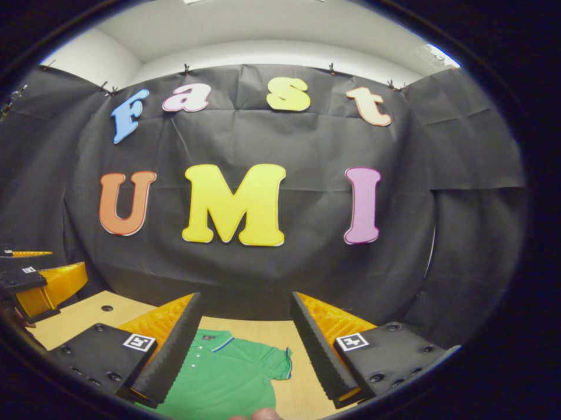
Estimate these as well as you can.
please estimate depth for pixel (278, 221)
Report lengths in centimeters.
62.1cm
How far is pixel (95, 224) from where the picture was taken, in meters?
0.498m
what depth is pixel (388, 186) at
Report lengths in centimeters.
69.5cm
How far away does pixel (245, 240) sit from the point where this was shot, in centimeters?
59.7cm
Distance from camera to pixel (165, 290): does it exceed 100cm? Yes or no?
No
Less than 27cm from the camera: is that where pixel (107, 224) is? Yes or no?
No
